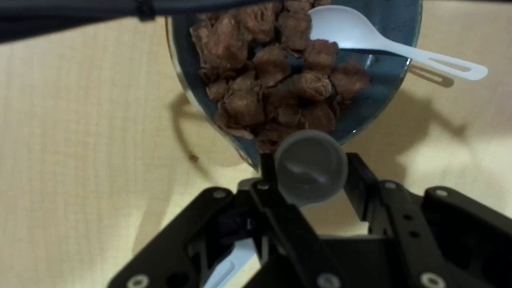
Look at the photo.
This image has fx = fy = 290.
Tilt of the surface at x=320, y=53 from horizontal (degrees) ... 2
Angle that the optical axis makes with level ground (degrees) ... 64
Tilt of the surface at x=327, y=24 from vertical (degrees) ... 65
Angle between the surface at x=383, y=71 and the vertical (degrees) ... 33
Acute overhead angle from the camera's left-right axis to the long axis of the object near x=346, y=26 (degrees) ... 14
